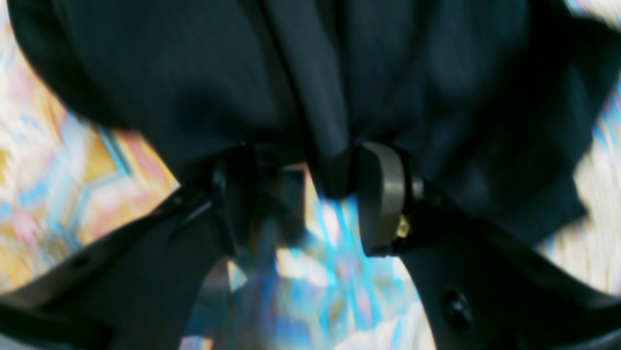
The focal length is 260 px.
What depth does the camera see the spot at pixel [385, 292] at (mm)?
139 millimetres
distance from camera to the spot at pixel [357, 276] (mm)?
136 millimetres
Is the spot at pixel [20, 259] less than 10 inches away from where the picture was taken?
yes
